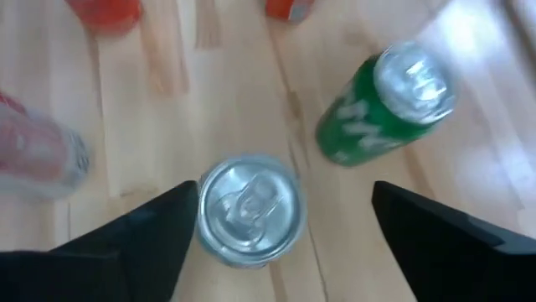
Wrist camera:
Q: How far up or down in the gripper frame must the TCP shift to be aligned with the orange can located at <109, 17>? Reply in plain English.
A: Just 3.3 inches up.
Q: Does the TCP fall short of the green can located at <391, 105> after 4 inches along its heading? (yes/no)
A: no
Q: Under 2 inches from my fingertips to the silver can located at <252, 214>? (yes/no)
A: yes
Q: If the end effector travels 20 inches straight along where it's pointed, does it stop short of the orange can located at <109, 17>? (yes/no)
A: no
Q: If the end effector should aim straight at the green can located at <391, 105>, what in-plane move is needed? Reply in plain English.
A: 2.6 inches to the right and 0.9 inches up in the gripper's own frame.
